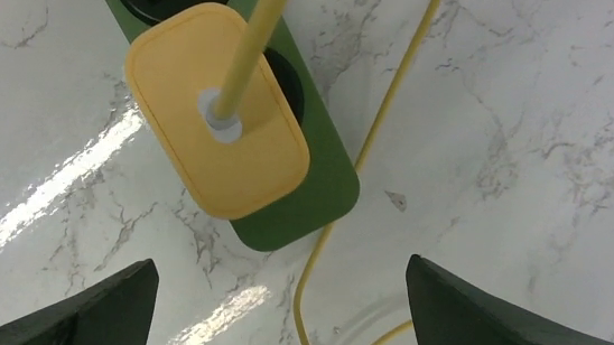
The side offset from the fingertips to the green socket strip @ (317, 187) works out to 13 mm to the right.
